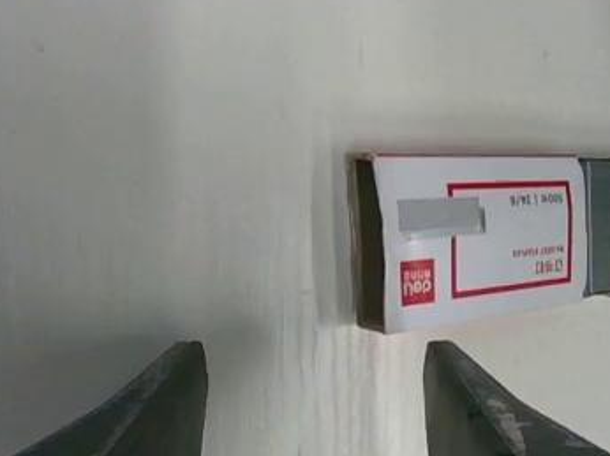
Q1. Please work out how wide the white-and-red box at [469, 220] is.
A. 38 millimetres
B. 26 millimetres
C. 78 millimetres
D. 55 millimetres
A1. A

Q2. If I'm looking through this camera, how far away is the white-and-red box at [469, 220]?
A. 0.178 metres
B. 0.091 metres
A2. A

